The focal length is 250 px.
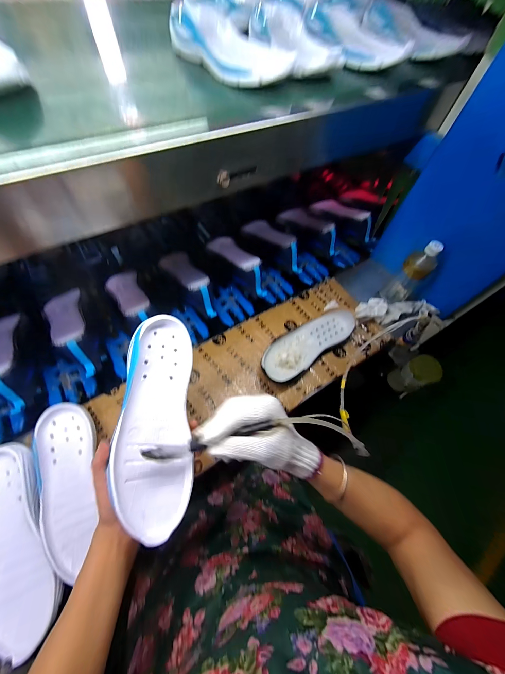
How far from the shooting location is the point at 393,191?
703 millimetres

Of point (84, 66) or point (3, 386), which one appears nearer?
point (3, 386)

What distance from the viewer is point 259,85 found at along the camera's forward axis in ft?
1.245

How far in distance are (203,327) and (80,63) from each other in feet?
3.663

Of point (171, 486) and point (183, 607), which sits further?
point (183, 607)

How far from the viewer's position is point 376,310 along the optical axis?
0.637 meters

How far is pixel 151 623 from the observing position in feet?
1.241

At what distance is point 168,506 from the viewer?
1.018 ft

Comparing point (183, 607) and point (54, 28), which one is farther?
point (54, 28)

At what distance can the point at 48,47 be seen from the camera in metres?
0.846

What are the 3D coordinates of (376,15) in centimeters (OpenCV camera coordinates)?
(28.3, -73.3, 57.2)

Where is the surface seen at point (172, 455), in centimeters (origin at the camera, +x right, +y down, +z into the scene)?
(-9.3, 13.8, 29.1)

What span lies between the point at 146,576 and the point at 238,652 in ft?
1.093

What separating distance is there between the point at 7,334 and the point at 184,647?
0.632 m

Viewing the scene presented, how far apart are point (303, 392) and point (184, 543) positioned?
14.44 inches

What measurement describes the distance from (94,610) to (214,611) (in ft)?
0.494

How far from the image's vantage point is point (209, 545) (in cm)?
44.1

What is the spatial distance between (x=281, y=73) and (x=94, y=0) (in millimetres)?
989

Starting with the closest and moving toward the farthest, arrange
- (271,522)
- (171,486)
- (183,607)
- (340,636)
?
(340,636) < (171,486) < (183,607) < (271,522)

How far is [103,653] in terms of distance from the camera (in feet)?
0.917

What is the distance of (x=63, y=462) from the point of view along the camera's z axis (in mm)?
429

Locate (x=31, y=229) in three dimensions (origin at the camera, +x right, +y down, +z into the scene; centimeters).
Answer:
(-43.9, -21.4, 49.9)

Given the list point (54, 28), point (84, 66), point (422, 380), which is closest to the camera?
point (422, 380)
